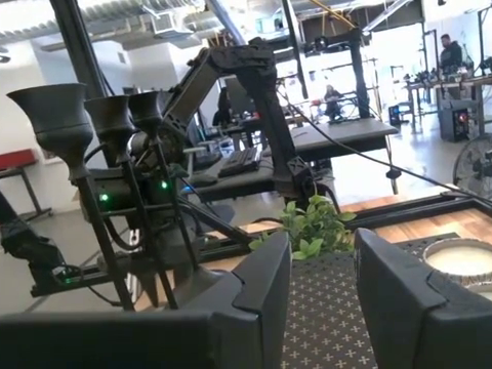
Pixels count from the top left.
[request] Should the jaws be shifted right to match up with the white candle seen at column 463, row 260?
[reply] yep
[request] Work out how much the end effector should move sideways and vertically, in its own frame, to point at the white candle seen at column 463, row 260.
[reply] right: 0.124 meters, down: 0.092 meters
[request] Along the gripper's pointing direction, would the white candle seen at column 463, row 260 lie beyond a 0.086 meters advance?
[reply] yep
